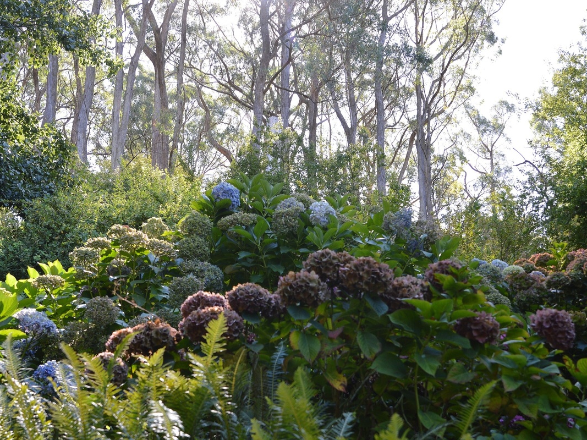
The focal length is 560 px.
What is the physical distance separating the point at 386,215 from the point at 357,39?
18.2 meters

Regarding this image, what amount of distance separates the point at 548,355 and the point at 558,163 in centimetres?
1492

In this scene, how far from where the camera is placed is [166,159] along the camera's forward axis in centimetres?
2067

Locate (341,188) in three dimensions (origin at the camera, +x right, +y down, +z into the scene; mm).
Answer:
(1096, -718, 12629)

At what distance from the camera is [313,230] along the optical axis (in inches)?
99.1

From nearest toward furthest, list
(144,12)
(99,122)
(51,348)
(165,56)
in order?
(51,348), (144,12), (165,56), (99,122)

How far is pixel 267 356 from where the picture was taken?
1.67 metres

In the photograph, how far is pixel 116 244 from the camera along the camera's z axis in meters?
2.74

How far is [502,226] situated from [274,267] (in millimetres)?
9176

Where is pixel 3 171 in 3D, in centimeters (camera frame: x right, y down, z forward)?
(-426, -71, 815)

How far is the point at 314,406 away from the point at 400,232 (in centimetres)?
126

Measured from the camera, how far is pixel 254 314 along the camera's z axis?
5.56 ft

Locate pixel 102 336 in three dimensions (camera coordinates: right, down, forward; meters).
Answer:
(-0.77, 0.47, 2.25)

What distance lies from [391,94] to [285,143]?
558 inches

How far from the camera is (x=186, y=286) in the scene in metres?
2.28

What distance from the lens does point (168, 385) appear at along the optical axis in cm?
142

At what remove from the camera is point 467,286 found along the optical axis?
1.63 metres

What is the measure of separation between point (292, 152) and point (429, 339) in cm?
1116

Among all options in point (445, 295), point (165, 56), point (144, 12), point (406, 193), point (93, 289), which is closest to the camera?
point (445, 295)

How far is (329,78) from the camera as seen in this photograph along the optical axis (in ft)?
72.2

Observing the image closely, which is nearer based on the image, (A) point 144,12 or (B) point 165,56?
(A) point 144,12

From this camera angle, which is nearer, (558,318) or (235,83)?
(558,318)
